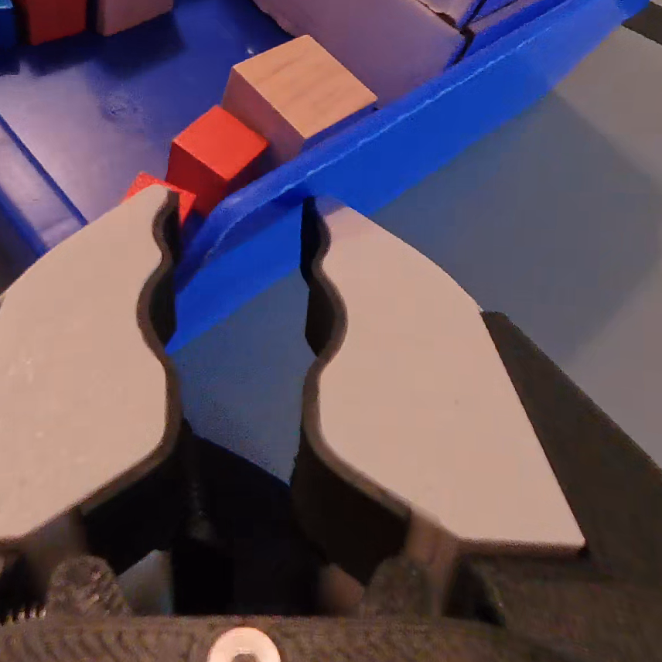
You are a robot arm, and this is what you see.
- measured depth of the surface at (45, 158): 20.3 centimetres
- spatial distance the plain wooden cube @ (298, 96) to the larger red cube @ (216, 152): 3.5 centimetres
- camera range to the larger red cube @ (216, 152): 19.8 centimetres
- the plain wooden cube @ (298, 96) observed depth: 20.4 centimetres
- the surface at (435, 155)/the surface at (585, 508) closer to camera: the surface at (585, 508)
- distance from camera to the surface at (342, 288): 10.0 centimetres
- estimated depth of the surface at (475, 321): 9.7 centimetres
